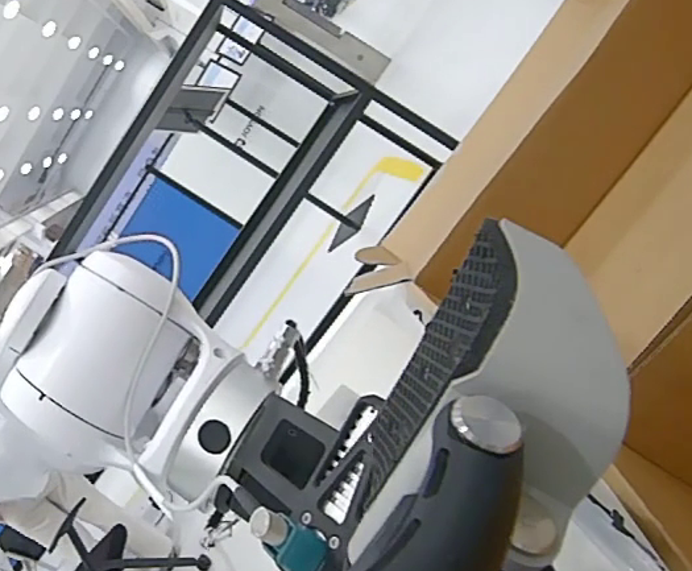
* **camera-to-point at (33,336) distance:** 12.5 inches
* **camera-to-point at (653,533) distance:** 10.1 inches
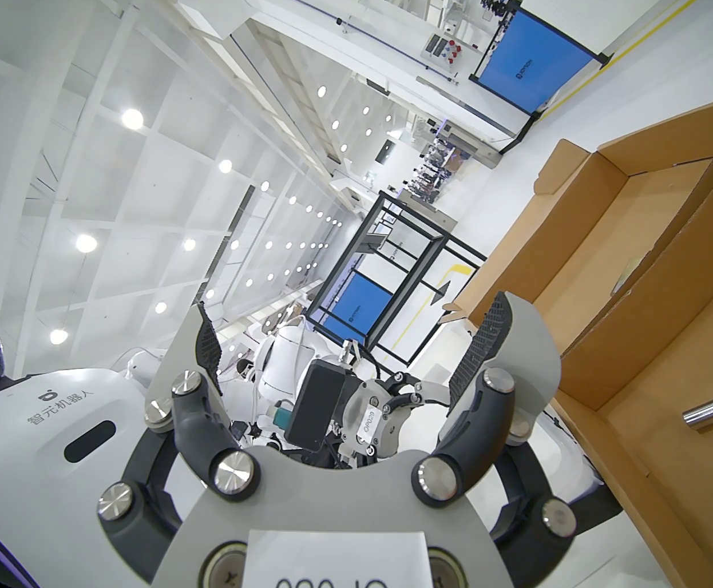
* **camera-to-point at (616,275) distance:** 12.3 inches
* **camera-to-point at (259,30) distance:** 114.0 inches
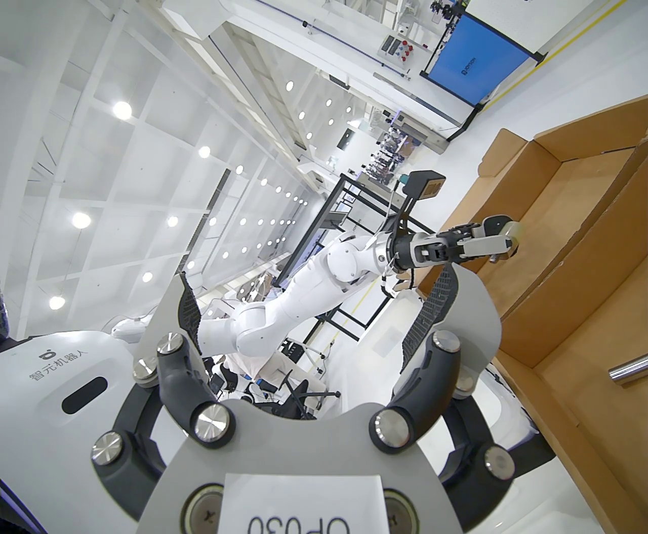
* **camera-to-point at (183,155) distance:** 135.5 inches
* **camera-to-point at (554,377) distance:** 8.9 inches
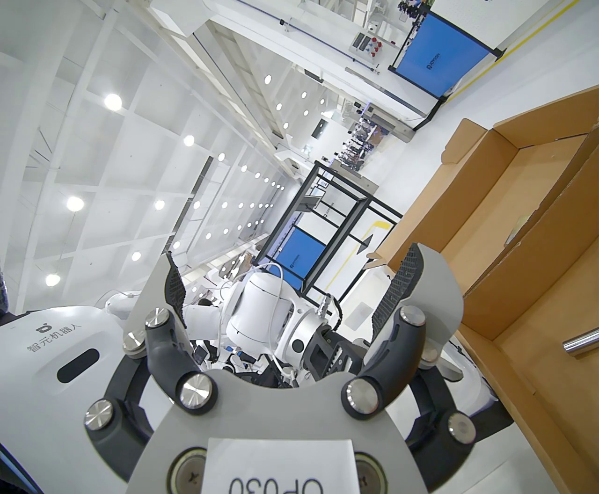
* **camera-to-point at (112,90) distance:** 95.8 inches
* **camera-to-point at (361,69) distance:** 105.4 inches
